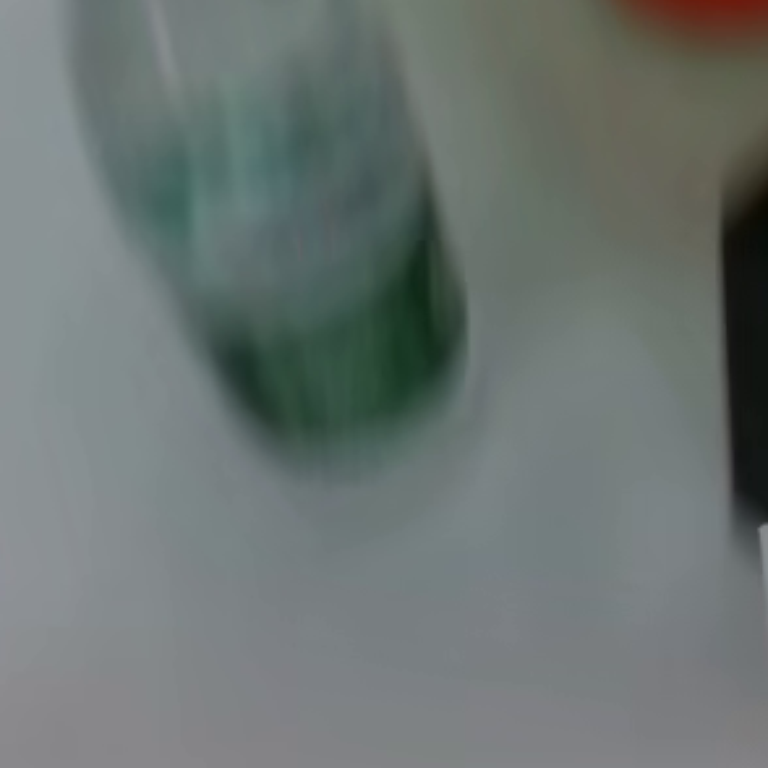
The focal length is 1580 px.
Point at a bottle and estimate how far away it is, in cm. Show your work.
Pixel: (270, 197)
Edges: (79, 112), (372, 2)
Apparent size = sqrt((372 - 79)^2 + (112 - 2)^2) = 313 px
Physical size ≈ 5.4 cm
Depth = focal length * physical size / apparent size = 1580 * 5.4 / 313 = 27.3 cm
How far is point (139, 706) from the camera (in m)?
0.34
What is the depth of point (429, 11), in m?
0.43
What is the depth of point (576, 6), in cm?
42.4
